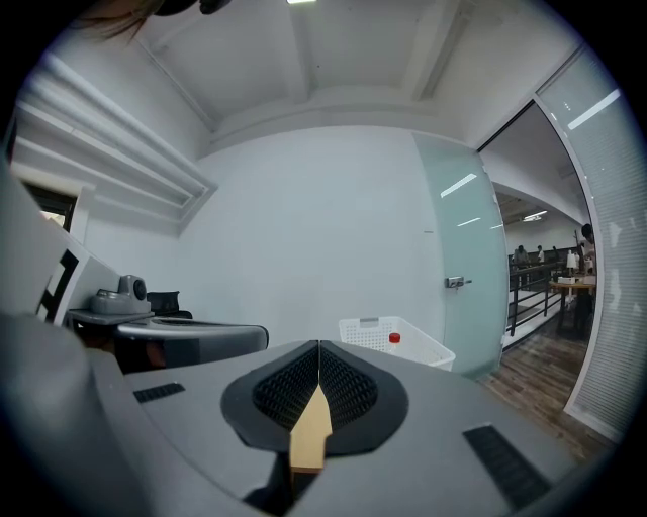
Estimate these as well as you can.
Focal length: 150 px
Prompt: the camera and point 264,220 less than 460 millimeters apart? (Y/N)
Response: N

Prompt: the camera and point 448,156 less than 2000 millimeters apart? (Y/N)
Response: Y

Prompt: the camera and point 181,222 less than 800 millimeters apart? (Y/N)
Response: N

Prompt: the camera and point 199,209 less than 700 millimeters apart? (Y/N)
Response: N

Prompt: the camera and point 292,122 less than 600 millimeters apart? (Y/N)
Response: N

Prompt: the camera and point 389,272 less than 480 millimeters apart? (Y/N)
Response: N

